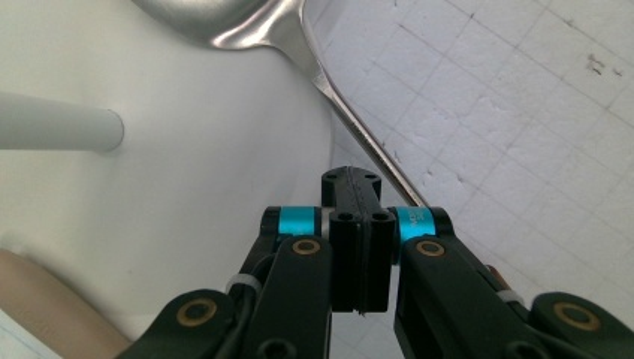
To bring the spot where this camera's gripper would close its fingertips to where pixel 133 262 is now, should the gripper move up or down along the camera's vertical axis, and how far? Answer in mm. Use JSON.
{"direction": "down", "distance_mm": 33}

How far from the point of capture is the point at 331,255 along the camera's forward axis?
0.213 feet

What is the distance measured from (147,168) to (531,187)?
0.576ft

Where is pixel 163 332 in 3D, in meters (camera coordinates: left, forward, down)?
(0.024, 0.050, 0.024)

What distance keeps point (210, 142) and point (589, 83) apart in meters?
0.167

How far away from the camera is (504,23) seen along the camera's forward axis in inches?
5.42

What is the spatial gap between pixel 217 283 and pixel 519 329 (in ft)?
0.437

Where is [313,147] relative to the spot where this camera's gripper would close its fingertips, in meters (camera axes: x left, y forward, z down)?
(0.011, 0.028, -0.021)

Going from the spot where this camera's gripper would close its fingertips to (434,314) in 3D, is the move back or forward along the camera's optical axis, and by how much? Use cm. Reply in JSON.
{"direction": "back", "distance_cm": 5.9}

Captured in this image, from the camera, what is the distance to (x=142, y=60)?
144mm

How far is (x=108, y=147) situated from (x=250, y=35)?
8.2 centimetres

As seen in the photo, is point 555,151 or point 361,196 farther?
point 555,151

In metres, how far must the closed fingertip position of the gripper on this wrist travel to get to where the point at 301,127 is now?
0.044

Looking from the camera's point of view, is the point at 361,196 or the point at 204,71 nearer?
the point at 361,196

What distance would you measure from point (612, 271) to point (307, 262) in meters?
0.161

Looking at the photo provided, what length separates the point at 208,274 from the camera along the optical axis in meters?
0.153

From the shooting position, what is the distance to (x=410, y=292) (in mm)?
64

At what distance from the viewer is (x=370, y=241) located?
7.1 centimetres

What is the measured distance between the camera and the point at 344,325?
16.1 centimetres

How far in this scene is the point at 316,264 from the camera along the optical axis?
0.062m

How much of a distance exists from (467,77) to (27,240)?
0.734 feet

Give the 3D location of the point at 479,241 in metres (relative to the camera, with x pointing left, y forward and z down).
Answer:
(-0.075, 0.150, 0.029)

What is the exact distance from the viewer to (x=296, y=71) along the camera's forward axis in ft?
0.455

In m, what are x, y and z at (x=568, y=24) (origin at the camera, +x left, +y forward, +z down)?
(-0.106, 0.136, -0.065)

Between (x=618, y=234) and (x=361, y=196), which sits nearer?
(x=361, y=196)
